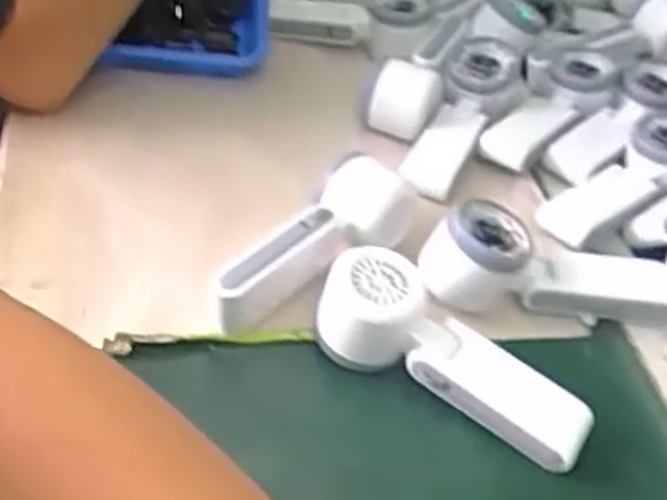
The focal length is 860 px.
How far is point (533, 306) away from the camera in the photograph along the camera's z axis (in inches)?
22.64

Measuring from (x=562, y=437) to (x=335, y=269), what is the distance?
0.159m

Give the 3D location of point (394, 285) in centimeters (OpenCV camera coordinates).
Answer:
(3.6, 2.1, 51.0)

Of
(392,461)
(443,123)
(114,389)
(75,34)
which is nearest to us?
(114,389)

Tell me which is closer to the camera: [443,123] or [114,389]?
[114,389]

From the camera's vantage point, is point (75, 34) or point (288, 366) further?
point (75, 34)

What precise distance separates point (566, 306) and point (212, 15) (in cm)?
48.0

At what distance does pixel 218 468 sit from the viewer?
0.255 metres

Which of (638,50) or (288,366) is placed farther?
(638,50)

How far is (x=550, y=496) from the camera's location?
0.479 metres

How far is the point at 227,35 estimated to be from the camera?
0.840 metres

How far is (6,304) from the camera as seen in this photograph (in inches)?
10.66

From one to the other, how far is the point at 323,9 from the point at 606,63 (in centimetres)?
28.8

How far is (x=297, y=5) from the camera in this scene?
2.966ft

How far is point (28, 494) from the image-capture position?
0.230 metres

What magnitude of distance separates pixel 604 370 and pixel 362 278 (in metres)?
0.171

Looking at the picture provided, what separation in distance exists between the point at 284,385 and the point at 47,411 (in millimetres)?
285

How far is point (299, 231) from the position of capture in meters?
0.555

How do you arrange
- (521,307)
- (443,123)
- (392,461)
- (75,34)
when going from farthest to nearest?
(75,34) > (443,123) > (521,307) > (392,461)

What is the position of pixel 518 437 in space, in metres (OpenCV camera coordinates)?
(0.105, 0.106, 0.491)

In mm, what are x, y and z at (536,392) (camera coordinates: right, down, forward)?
(116, 82, 498)

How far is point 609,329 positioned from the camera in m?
0.579

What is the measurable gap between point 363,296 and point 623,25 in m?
0.497
